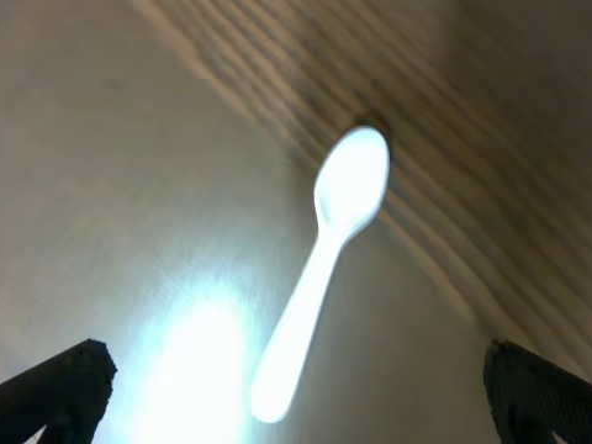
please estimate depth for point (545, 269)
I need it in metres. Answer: 0.203
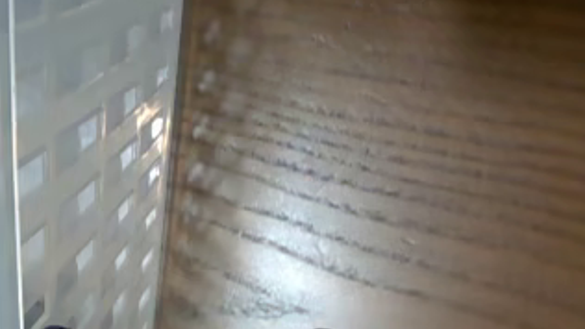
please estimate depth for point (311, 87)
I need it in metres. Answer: 0.153
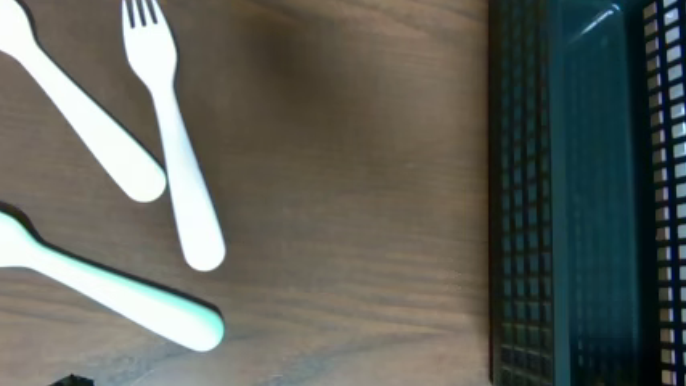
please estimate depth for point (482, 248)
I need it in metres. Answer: 0.314
